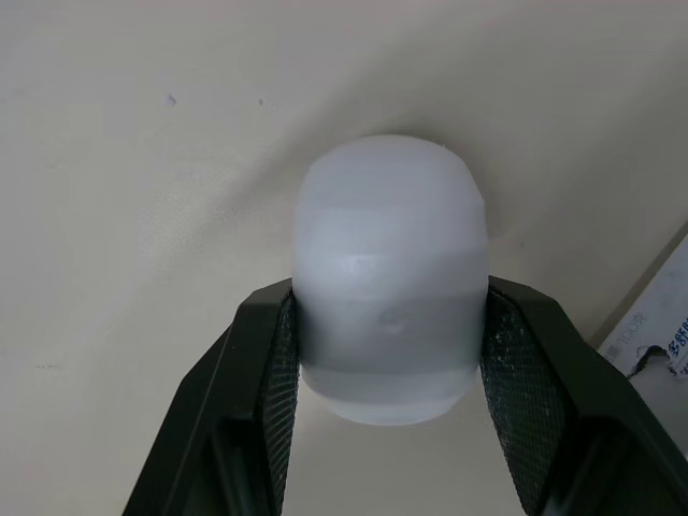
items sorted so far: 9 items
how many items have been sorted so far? 9 items
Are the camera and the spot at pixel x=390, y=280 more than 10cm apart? No
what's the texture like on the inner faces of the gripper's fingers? they have a fine, mesh-like textured pattern.
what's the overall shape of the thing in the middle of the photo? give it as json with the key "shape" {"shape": "rounded rectangle"}
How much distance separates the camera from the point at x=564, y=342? Approx. 6.6cm
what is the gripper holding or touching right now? a smooth white rounded object
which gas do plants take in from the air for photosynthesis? carbon dioxide
